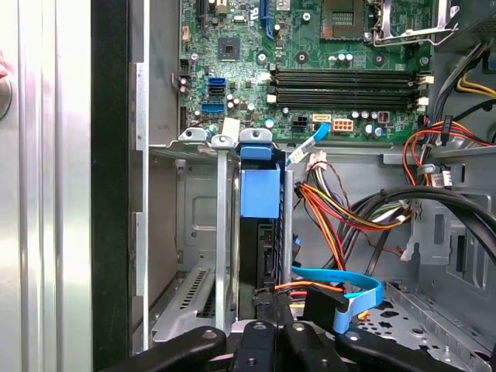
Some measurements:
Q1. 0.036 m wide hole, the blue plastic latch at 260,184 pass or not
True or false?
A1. true

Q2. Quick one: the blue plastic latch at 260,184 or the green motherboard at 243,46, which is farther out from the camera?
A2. the green motherboard

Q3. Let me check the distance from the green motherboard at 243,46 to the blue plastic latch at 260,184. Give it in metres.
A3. approximately 0.19 m

